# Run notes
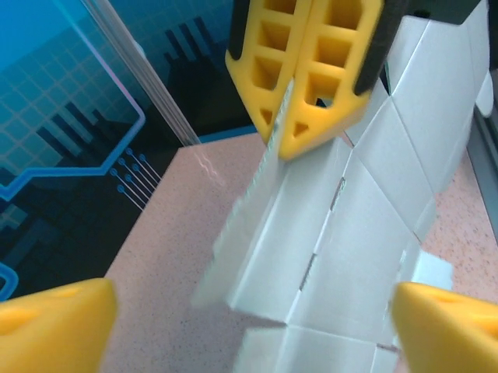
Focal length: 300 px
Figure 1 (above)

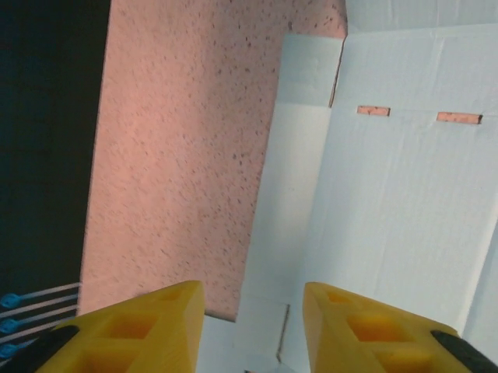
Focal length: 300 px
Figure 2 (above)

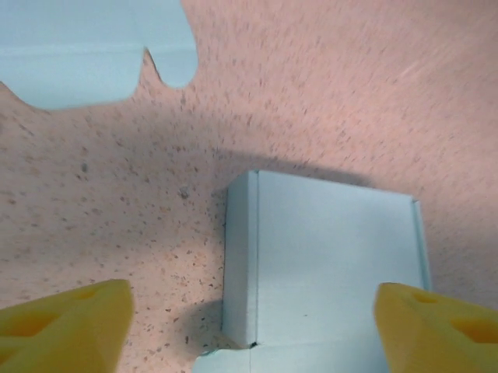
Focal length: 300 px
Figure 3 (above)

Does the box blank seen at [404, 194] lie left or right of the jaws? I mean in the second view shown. Right, I think.
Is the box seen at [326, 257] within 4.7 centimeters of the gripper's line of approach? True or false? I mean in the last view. false
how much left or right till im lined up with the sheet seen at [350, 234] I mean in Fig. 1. About 5.8 centimeters to the right.
